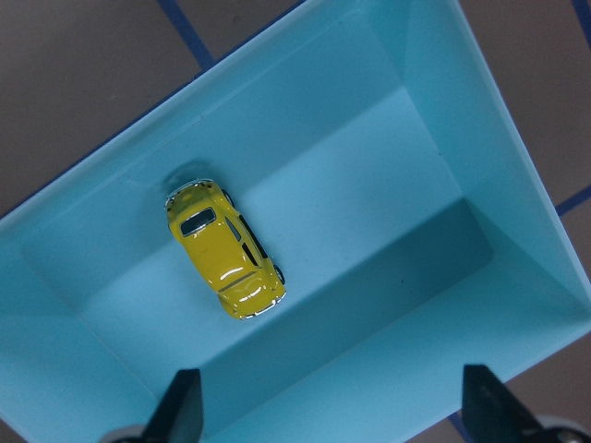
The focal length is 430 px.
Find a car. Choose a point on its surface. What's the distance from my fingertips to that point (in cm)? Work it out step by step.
Where the fingertips would meet: pixel (329, 379), depth ≈ 16.0 cm
Car: pixel (223, 246), depth ≈ 27.4 cm
Ahead = object depth − fingertip depth = 27.4 − 16.0 = 11.4 cm
Right of the fingertips ≈ -6.1 cm
Down from the fingertips ≈ -4.2 cm
Total distance = √(ahead² + right² + down²) = √(11.4² + (-6.1)² + (-4.2)²) = 13.6 cm
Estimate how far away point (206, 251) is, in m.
0.274
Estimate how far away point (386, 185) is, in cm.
30.8
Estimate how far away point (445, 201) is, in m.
0.317
